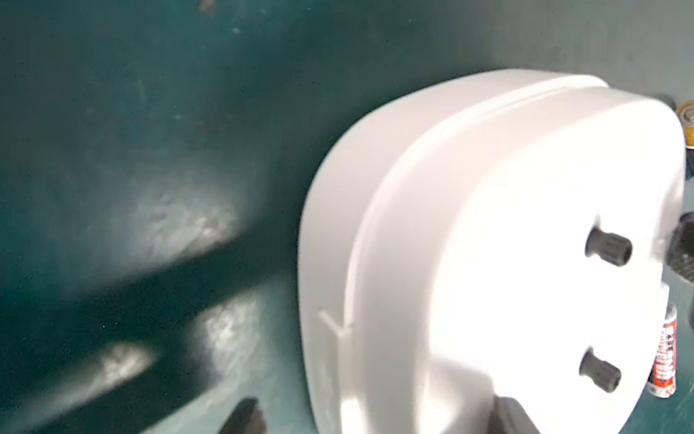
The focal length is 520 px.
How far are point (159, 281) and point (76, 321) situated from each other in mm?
13

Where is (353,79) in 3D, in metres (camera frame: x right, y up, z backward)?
(0.001, 0.025, -0.100)

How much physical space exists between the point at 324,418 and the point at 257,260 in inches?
1.31

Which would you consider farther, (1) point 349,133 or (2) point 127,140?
(1) point 349,133

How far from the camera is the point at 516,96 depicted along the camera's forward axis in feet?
0.34

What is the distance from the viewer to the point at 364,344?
92mm

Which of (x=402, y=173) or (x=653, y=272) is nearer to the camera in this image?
(x=402, y=173)

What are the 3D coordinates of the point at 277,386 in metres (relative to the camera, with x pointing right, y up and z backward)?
(-0.014, -0.032, -0.115)

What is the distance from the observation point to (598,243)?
0.360 ft

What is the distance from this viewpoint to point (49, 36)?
6.9 cm

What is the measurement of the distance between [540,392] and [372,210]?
2.14 inches

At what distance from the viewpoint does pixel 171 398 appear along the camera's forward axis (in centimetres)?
10.1

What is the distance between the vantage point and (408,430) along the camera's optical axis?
0.292ft

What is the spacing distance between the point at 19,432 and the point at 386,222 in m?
0.06

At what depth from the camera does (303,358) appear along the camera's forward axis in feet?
0.38

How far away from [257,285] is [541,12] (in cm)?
9.4

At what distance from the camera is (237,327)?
104mm

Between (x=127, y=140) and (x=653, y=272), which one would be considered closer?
(x=127, y=140)

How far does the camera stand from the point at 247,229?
0.10 metres

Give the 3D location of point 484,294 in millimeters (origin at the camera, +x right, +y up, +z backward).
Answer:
(24, -12, -90)

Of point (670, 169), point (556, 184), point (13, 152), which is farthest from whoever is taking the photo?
point (670, 169)

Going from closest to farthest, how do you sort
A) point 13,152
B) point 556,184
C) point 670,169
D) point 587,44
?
1. point 13,152
2. point 556,184
3. point 670,169
4. point 587,44
